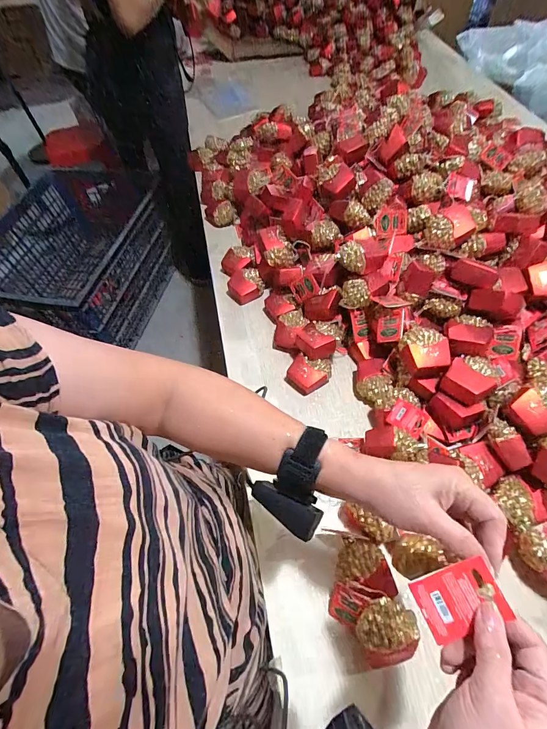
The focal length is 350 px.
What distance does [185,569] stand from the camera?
271 mm

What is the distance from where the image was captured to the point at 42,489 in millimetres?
185

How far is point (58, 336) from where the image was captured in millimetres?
270

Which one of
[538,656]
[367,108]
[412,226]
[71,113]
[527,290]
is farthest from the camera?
[71,113]

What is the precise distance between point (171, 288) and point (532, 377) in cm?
155.3

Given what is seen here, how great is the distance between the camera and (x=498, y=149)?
31.41 inches

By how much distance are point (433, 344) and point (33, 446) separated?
0.537 metres

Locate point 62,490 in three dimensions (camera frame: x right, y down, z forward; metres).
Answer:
(-0.116, 0.069, 0.192)

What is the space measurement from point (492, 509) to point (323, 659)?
0.366 metres

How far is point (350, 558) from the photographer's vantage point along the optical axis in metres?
0.492

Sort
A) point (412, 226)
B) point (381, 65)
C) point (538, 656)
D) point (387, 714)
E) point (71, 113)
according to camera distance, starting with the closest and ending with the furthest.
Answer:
point (538, 656), point (387, 714), point (412, 226), point (381, 65), point (71, 113)

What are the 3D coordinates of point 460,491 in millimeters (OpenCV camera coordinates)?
(150, 102, 280)

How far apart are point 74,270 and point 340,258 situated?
1.789 meters

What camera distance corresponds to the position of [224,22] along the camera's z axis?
147.4 centimetres

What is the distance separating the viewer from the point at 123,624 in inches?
7.96

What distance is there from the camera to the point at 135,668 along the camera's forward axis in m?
0.195

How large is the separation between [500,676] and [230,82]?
1.752 metres

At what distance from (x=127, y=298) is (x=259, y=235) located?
1126 mm

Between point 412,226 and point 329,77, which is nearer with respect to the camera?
point 412,226

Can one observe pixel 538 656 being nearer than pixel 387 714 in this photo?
Yes

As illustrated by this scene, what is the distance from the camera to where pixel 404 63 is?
4.101 ft

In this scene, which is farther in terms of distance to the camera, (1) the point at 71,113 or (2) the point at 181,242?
(1) the point at 71,113

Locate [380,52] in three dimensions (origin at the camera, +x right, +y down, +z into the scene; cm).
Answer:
(39.7, -116.4, 130.1)
